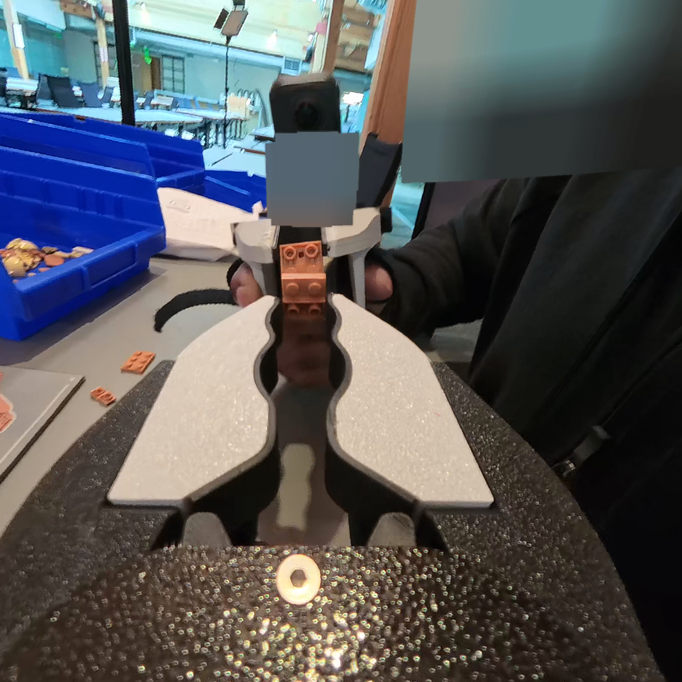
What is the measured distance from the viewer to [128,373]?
0.861 ft

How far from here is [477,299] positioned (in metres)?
0.400

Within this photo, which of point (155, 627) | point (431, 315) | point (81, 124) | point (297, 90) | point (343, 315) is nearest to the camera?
point (155, 627)

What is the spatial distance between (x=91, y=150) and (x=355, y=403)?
2.194 feet

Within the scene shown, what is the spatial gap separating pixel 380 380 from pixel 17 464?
0.216 metres

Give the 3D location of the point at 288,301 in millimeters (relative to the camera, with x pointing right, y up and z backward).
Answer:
(-19, 14, -132)

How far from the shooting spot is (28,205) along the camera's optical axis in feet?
1.299

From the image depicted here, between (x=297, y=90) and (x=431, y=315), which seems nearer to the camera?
(x=297, y=90)

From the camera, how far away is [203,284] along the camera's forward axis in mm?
414

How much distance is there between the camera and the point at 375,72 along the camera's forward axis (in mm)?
1511

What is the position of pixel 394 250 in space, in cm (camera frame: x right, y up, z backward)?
(5.2, 9.3, -37.8)

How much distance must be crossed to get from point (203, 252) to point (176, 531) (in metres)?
0.458

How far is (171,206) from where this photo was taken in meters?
0.488

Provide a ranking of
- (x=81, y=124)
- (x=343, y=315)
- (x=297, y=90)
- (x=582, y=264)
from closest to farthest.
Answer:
(x=343, y=315), (x=297, y=90), (x=582, y=264), (x=81, y=124)

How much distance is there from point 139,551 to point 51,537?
15mm

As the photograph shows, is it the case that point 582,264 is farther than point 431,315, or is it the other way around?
point 431,315

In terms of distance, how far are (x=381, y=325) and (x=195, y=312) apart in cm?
29.5

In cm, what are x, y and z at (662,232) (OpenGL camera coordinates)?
(16.0, 5.5, -20.0)

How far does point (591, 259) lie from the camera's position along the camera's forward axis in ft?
0.802

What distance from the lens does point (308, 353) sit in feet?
0.742

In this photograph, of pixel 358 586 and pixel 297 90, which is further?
pixel 297 90

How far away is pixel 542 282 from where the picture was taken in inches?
10.99

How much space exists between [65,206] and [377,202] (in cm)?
70.5
